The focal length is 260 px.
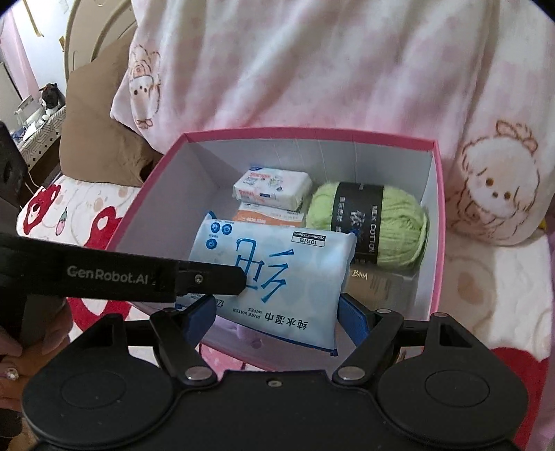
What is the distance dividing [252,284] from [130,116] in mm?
397

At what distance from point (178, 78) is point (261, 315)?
308mm

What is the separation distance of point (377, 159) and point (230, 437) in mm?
241

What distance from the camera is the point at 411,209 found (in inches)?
7.64

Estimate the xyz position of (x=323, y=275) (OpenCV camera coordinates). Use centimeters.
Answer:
(2.7, 1.9, 13.8)

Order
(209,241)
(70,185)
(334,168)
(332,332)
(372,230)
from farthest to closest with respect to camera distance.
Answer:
(70,185)
(334,168)
(372,230)
(209,241)
(332,332)

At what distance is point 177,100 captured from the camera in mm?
296

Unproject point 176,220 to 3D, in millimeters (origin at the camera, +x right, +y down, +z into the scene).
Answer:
(-124, -25, 308)

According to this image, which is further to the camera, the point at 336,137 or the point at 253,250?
the point at 336,137

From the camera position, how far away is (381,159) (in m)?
0.221

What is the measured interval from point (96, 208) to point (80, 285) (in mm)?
524

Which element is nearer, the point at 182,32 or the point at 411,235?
the point at 411,235

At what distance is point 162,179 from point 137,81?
0.622ft

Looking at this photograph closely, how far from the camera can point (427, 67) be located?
0.154 metres

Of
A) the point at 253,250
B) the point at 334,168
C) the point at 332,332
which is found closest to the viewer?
the point at 332,332

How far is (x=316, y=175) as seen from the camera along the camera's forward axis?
0.277m

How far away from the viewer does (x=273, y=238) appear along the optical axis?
0.153m

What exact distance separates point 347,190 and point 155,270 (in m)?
0.180

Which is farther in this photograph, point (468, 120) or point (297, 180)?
point (297, 180)

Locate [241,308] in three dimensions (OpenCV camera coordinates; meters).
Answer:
(-0.019, 0.039, 0.145)

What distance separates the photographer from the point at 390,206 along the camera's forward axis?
19.9cm

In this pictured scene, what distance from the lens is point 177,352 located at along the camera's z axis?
0.063 m

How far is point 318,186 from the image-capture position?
0.288 meters
